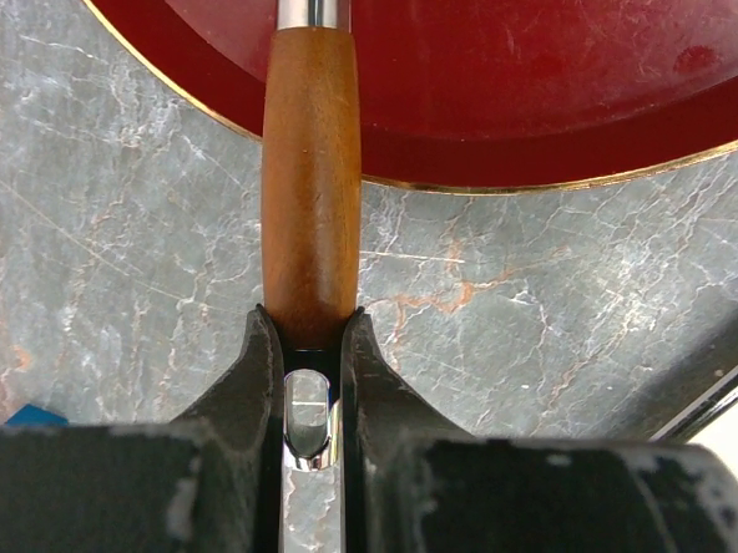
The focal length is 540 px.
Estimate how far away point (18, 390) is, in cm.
32.9
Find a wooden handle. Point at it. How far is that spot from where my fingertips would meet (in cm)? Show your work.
Where the fingertips would meet: pixel (318, 323), depth ≈ 14.9 cm
Wooden handle: pixel (311, 147), depth ≈ 12.4 cm
Ahead = object depth - fingertip depth = 12.4 - 14.9 = -2.5 cm
Right of the fingertips ≈ -0.1 cm
Down from the fingertips ≈ -4.3 cm
Distance = √(ahead² + right² + down²) = √((-2.5)² + (-0.1)² + (-4.3)²) = 5.0 cm
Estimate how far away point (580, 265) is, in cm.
18.1
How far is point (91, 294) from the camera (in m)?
0.269
